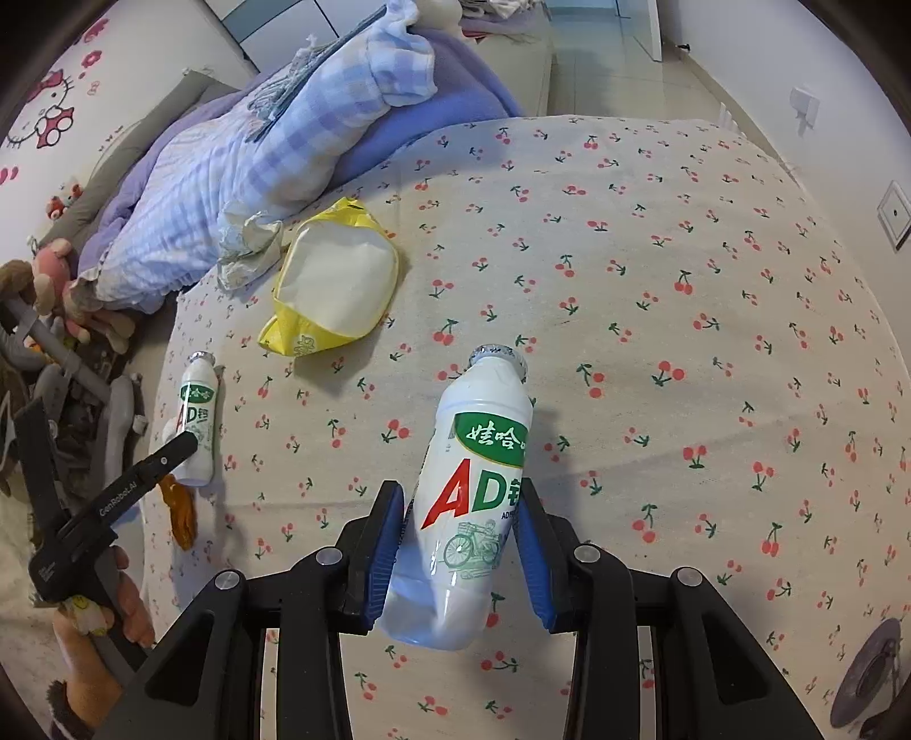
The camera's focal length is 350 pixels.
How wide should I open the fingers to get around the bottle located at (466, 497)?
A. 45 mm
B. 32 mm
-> B. 32 mm
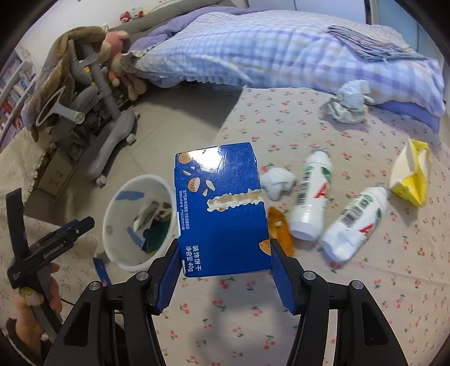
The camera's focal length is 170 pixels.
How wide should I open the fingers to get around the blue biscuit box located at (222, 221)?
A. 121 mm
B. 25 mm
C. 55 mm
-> C. 55 mm
